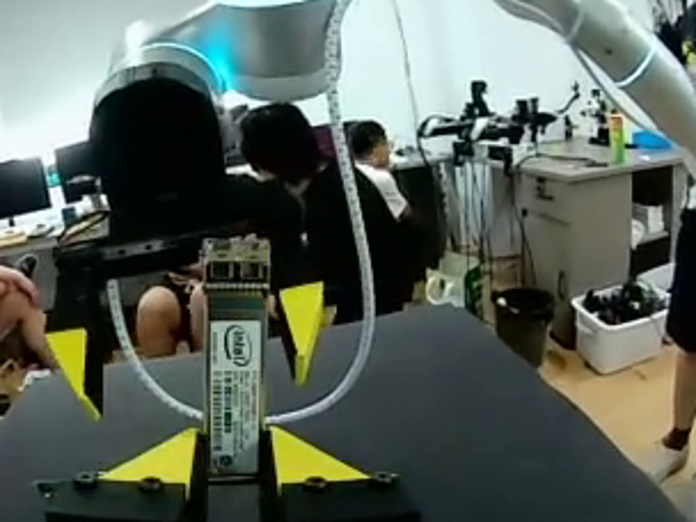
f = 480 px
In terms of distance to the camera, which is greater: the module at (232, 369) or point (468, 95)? point (468, 95)
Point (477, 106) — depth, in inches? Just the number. 90.1
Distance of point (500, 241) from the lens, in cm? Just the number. 258.5
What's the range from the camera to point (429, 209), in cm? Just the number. 268.0
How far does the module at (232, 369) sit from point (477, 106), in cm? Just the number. 242.1
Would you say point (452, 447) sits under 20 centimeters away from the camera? no
